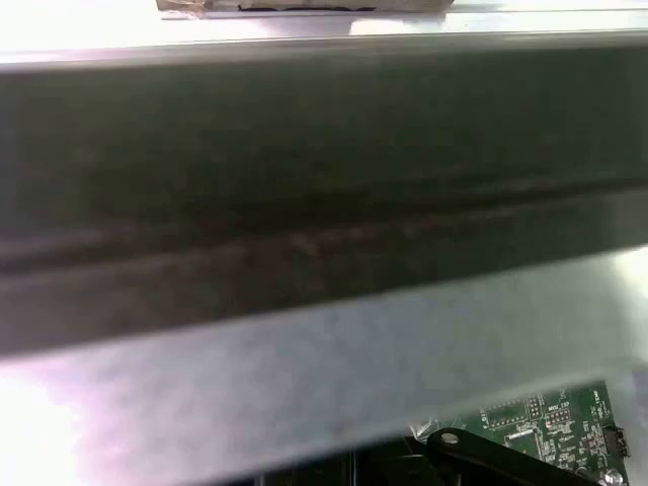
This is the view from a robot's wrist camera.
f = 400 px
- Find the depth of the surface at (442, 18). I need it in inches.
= 8.8
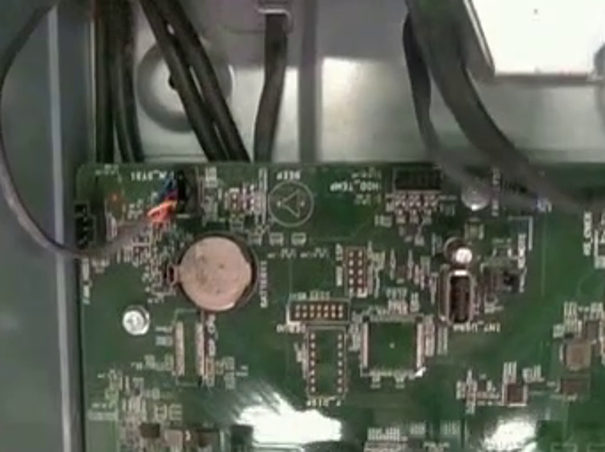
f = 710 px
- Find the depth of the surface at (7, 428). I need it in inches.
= 6.5
